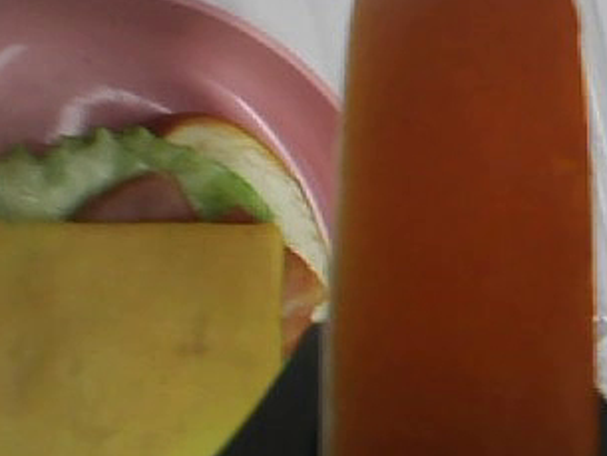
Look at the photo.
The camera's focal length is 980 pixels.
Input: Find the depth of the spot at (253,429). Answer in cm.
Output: 9.4 cm
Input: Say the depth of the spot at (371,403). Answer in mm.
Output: 68 mm
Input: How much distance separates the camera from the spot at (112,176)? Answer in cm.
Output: 26.9 cm
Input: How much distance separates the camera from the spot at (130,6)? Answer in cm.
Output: 27.5 cm
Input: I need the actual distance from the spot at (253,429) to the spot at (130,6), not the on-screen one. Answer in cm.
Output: 20.2 cm
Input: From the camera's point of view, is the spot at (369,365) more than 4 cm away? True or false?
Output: true
